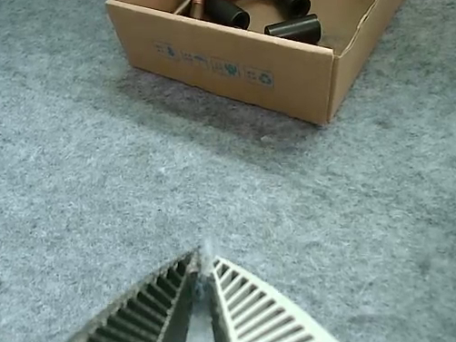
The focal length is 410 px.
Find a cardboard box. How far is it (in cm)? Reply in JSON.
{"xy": [302, 81], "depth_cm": 21.8}
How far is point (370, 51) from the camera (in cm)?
25.9
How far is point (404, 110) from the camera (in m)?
0.239
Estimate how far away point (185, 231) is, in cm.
21.5
